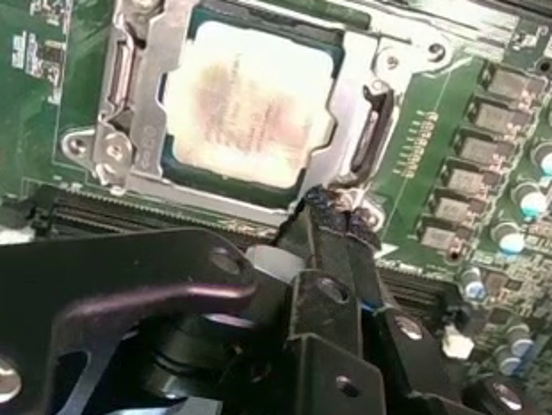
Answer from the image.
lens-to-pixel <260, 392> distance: 3.9 inches
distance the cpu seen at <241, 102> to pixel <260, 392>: 4.7 inches
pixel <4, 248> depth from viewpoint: 3.4 inches
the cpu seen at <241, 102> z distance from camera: 8.0 inches
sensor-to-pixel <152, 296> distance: 3.7 inches
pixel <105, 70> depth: 8.0 inches
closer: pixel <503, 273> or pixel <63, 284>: Pixel <63, 284>
